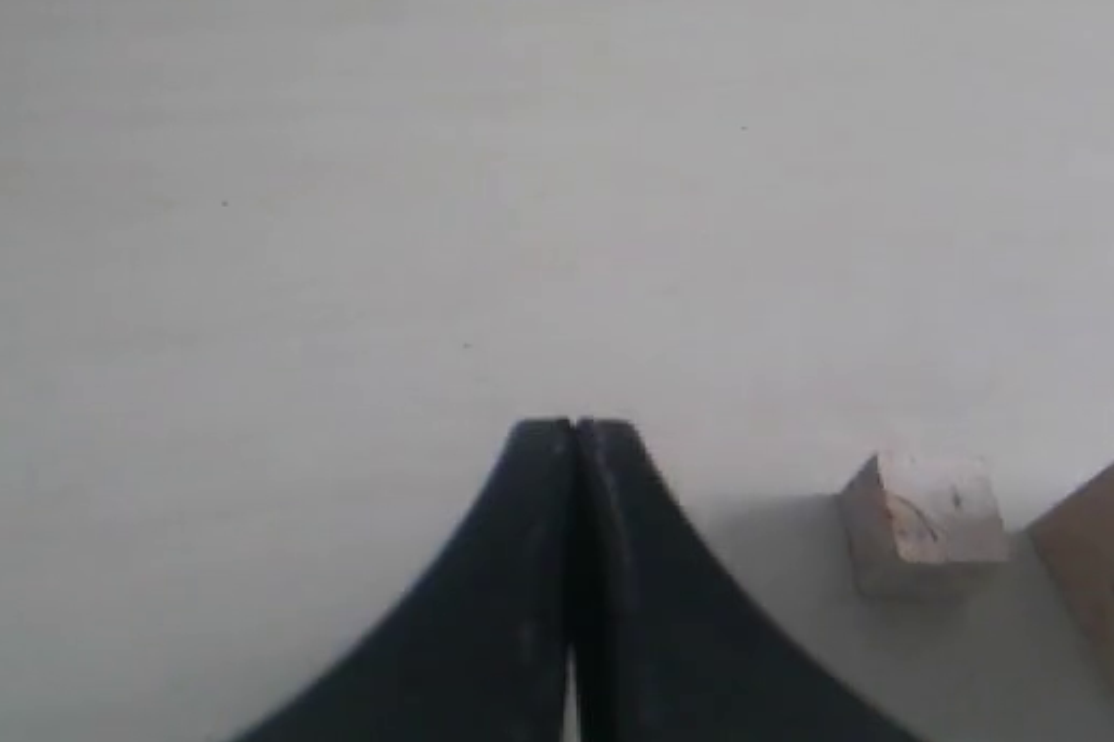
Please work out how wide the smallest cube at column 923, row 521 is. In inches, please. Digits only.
2.1
